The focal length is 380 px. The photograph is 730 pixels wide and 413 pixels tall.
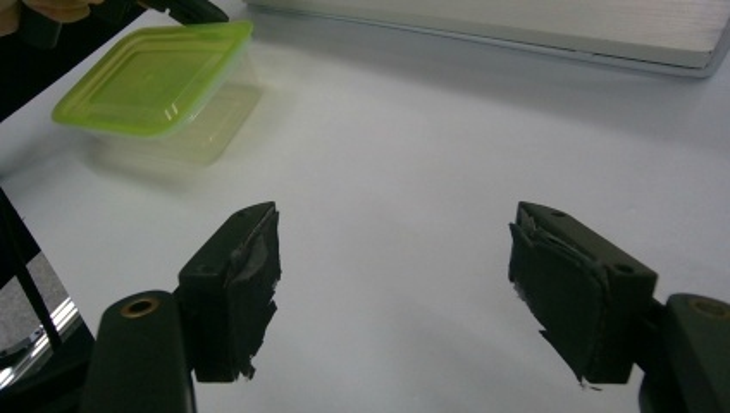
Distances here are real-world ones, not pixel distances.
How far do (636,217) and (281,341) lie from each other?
0.174m

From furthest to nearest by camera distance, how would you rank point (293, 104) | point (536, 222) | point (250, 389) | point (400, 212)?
point (293, 104), point (400, 212), point (250, 389), point (536, 222)

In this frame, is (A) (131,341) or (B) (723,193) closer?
(A) (131,341)

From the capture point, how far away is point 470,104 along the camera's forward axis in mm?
229

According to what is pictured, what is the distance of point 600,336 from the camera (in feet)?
0.224

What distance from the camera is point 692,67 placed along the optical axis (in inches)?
7.34

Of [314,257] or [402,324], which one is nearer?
[402,324]

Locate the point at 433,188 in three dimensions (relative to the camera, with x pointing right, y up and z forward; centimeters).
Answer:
(3.8, 1.0, 20.6)

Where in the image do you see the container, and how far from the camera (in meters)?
(155, 85), 0.261 meters

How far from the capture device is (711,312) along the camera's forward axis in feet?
0.206

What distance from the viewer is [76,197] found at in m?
0.303

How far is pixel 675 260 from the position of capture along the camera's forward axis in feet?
0.496

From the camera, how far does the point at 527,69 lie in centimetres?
22.9

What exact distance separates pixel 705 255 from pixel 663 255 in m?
0.014

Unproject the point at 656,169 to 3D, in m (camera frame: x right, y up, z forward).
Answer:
(0.136, 0.017, 0.173)

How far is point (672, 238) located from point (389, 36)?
0.739 feet

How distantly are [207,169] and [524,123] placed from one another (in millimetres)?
214

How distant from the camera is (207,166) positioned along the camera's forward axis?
0.899 feet
